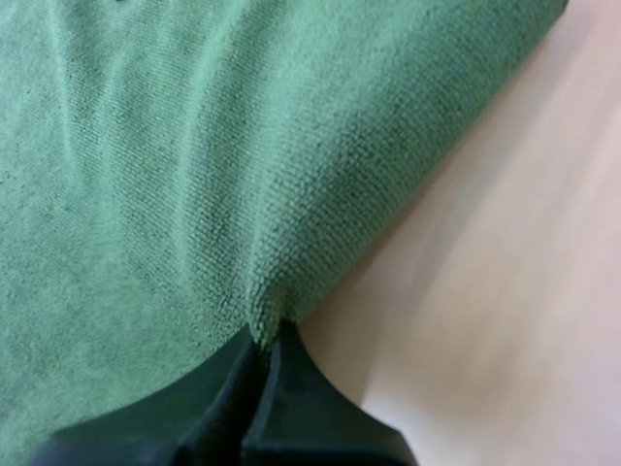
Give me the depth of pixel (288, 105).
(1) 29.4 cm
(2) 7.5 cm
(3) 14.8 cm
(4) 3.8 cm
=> 3
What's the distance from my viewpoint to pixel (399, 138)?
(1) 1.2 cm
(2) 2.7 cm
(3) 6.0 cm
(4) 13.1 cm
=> 4
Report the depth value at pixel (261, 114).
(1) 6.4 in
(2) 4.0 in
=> 1
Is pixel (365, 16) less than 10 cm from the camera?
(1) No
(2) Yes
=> 1
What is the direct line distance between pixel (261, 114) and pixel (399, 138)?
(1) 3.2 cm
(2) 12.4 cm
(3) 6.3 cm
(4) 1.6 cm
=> 3
